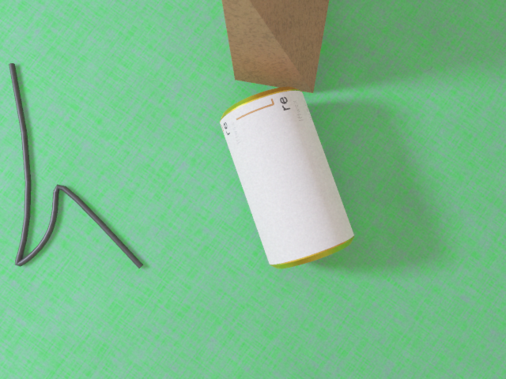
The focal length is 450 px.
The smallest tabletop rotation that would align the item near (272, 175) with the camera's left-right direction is 71 degrees.
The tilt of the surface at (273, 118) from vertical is 85 degrees.
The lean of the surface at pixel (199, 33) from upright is 90 degrees.
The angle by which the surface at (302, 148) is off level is 27 degrees.
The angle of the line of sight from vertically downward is 3 degrees.
